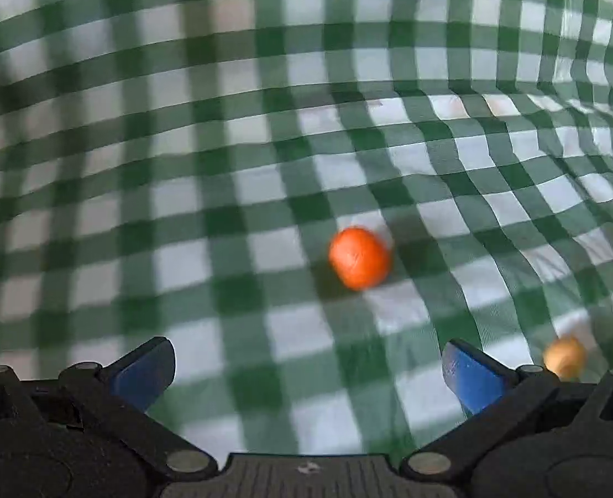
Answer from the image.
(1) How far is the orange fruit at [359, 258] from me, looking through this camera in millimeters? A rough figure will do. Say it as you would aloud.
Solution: Two hundred twenty-five millimetres.
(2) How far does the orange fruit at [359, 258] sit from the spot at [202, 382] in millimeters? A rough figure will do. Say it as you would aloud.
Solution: One hundred nine millimetres.
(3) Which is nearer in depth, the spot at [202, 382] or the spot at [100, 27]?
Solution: The spot at [202, 382].
